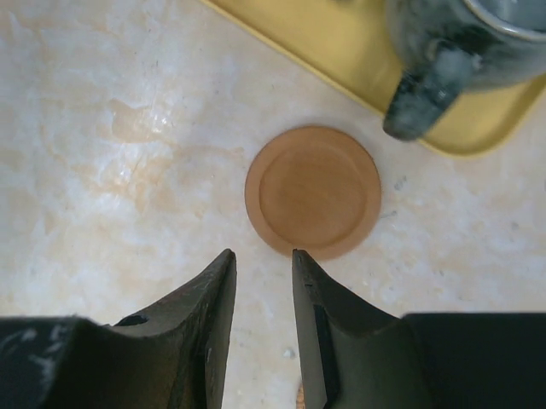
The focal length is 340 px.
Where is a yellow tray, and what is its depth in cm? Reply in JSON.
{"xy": [341, 60], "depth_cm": 21.0}
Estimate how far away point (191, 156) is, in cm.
23.2
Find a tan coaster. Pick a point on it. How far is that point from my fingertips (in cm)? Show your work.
Where the fingertips would meet: pixel (264, 252), depth ≈ 14.9 cm
Tan coaster: pixel (313, 191), depth ≈ 22.2 cm
Forward = object depth - fingertip depth = 22.2 - 14.9 = 7.3 cm
Right of the fingertips ≈ 3.1 cm
Down from the fingertips ≈ -3.1 cm
Distance = √(forward² + right² + down²) = √(7.3² + 3.1² + (-3.1)²) = 8.5 cm
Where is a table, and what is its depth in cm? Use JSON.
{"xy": [102, 128], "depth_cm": 23.5}
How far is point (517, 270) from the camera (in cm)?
22.0
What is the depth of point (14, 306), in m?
0.265
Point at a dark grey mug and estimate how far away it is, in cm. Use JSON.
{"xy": [461, 43], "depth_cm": 13.6}
